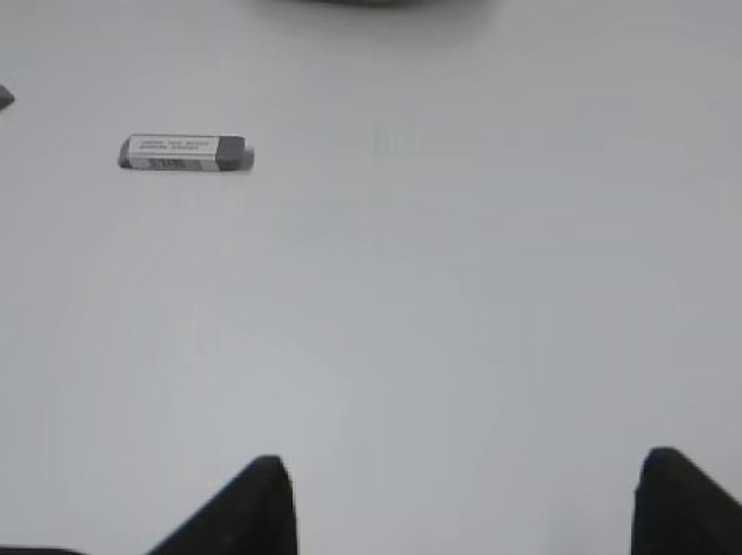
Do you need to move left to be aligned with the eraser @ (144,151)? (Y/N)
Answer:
Y
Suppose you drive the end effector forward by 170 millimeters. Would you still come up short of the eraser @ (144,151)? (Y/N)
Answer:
Y
